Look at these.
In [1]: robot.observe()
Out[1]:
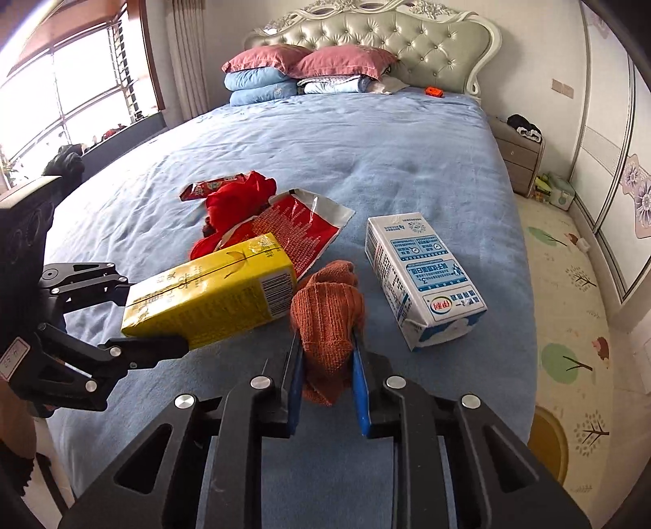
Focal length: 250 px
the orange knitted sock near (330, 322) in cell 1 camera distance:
4 in
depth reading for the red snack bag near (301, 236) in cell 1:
8 in
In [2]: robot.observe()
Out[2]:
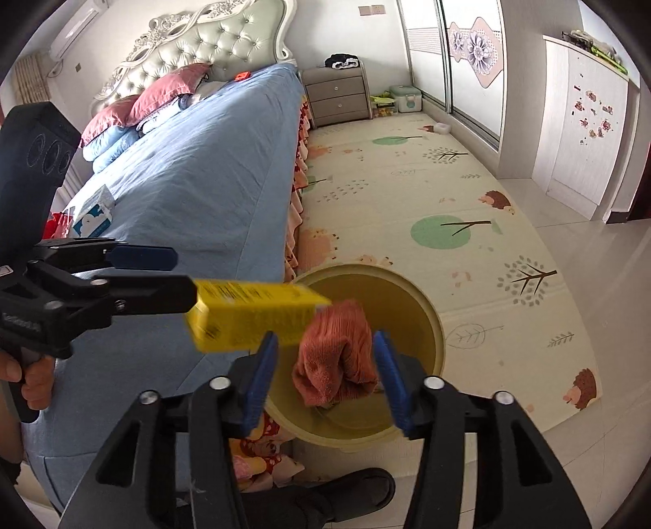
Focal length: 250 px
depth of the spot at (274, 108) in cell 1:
37 in
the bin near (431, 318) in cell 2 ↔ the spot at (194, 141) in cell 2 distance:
19 in
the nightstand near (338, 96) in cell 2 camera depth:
54 in
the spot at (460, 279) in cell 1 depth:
6 in
